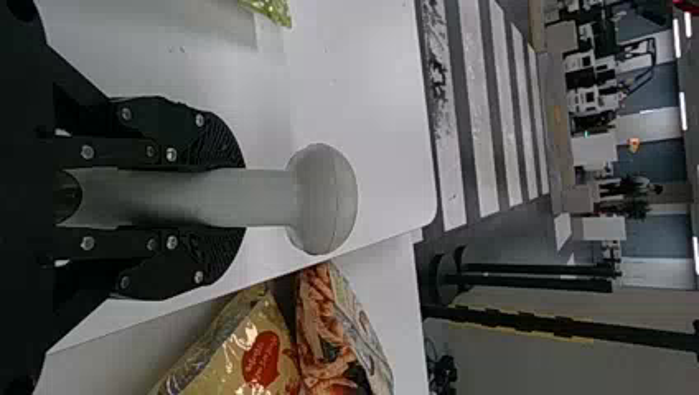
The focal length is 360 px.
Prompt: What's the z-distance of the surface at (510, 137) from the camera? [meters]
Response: 3.950 m

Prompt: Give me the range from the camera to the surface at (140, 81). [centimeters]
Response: 22.5 cm

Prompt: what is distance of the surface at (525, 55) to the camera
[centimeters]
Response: 495.3 cm

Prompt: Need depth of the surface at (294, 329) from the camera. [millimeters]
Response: 333 mm

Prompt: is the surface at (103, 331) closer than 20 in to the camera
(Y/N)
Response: Y

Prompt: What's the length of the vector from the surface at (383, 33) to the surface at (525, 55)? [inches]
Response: 210.8 in

